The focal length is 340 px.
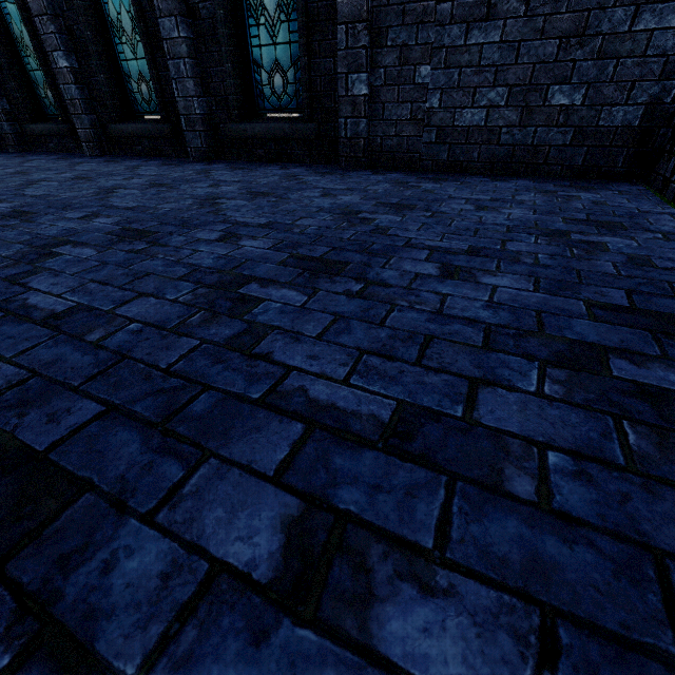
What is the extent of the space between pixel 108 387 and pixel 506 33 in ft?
16.4

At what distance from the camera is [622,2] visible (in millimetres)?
3201

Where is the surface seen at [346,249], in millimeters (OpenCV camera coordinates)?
(55, -543, 2080)

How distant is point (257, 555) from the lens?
651 mm

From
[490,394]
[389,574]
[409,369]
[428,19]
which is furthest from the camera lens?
[428,19]

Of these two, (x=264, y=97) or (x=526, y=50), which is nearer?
(x=526, y=50)

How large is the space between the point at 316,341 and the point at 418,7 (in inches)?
184

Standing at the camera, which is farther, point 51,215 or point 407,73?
point 407,73

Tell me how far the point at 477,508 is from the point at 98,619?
73 cm

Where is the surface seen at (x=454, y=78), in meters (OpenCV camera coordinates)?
(1.39, -3.08, 4.02)

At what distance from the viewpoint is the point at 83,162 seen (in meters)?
6.13

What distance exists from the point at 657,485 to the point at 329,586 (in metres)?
0.76

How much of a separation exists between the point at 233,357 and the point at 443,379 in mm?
711

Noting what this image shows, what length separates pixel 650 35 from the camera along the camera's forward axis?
3.23m

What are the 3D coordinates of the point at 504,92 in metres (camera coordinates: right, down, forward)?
(1.93, -2.83, 3.89)

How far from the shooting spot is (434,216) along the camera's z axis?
2.68 meters

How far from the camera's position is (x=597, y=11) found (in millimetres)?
3293

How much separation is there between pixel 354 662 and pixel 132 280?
5.98ft

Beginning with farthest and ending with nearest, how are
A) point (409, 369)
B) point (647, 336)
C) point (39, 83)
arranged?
point (39, 83) → point (647, 336) → point (409, 369)

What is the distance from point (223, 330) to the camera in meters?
1.33

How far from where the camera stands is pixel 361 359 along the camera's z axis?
45.7 inches

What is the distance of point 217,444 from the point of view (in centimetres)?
87

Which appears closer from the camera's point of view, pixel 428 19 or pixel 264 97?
pixel 428 19
